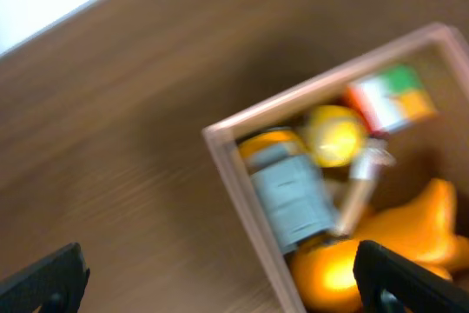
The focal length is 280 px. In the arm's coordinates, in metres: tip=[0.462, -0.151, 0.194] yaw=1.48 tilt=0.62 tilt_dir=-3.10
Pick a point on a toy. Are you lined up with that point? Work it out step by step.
Toy: pixel (335, 129)
Going straight down, the gripper lands at: (240, 220)
Offset right in the picture: about 0.083 m
Offset up in the picture: about 0.081 m
Picture right, in the arm's axes = (cos(yaw), sin(yaw)) = (cos(1.48), sin(1.48)) = (0.091, 0.996)
Picture up, in the arm's axes = (-sin(yaw), cos(yaw)) = (-0.996, 0.091)
Move = offset right * picture right + offset up * picture up = 0.083 * (0.091, 0.996) + 0.081 * (-0.996, 0.091) = (-0.073, 0.090) m
Target = tip + move = (0.462, -0.151) + (-0.073, 0.090) = (0.389, -0.061) m
Distance to move = sqrt((-0.073)^2 + 0.090^2) = 0.116 m
Lined up (within 0.02 m)? 0.116 >= 0.02, so no
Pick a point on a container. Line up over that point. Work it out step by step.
Container: pixel (446, 149)
Going straight down, the gripper lands at: (240, 220)
Offset right in the picture: about 0.182 m
Offset up in the picture: about 0.067 m
Picture right, in the arm's axes = (cos(yaw), sin(yaw)) = (cos(1.48), sin(1.48)) = (0.091, 0.996)
Picture up, in the arm's axes = (-sin(yaw), cos(yaw)) = (-0.996, 0.091)
Move = offset right * picture right + offset up * picture up = 0.182 * (0.091, 0.996) + 0.067 * (-0.996, 0.091) = (-0.050, 0.187) m
Target = tip + move = (0.462, -0.151) + (-0.050, 0.187) = (0.412, 0.036) m
Distance to move = sqrt((-0.050)^2 + 0.187^2) = 0.194 m
Lined up to begin with (within 0.02 m)? 0.194 >= 0.02, so no
